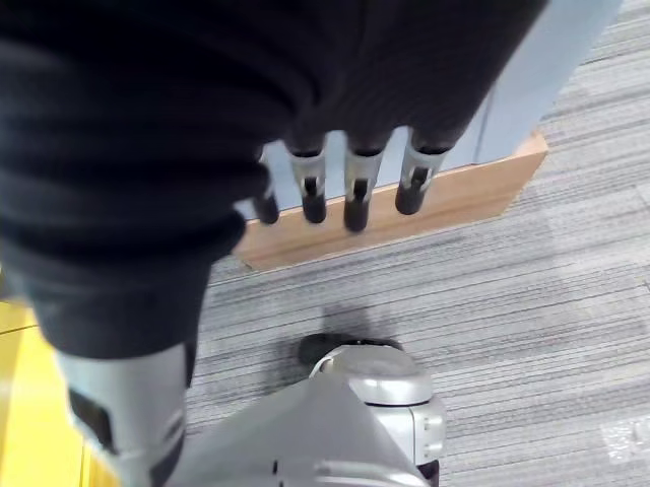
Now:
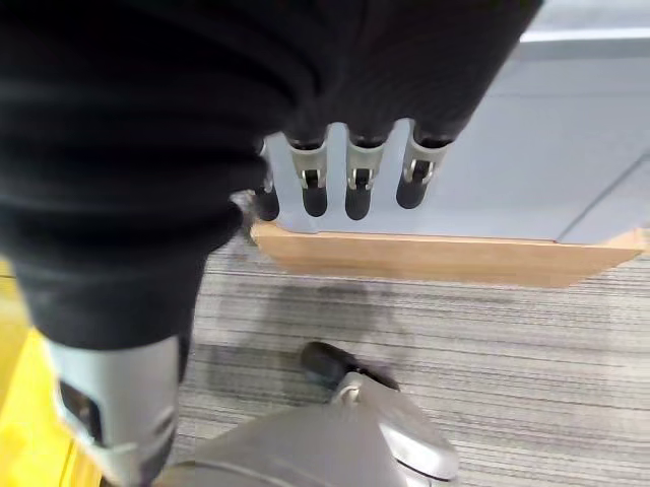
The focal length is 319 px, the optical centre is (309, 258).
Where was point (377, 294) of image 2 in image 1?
[346, 266]
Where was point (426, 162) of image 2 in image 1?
on the gripper
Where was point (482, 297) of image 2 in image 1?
[437, 240]
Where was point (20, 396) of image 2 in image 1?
[21, 450]
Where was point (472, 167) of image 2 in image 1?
hidden
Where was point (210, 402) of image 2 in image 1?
[216, 412]
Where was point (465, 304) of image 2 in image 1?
[424, 251]
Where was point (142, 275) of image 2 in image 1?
on the gripper
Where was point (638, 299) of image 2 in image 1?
[567, 204]
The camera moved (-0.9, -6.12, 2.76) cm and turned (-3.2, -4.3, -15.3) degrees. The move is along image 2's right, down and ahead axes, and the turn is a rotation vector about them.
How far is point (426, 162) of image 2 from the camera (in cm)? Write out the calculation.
Same point in image 1: it moves with the camera, so can't triangulate
Estimated depth ≈ 12.0 cm
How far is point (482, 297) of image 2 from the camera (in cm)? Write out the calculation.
Same point in image 1: (437, 240)
Lens distortion: small
With the camera's turn undone = (437, 240) rotated by (3.2, 4.3, 15.3) degrees = (468, 260)
Disparity in y = 260 - 297 = -37 px
Pixels from centre = 260 - 258 = 2 px
Depth = (focal length × move down - pixels from centre × move ahead) / disparity = (319 × (-6.12) - 2 × 2.76) / (-37) = (-1952.28 - 5.52) / (-37) = -1957.8 / (-37) = 52.9 cm
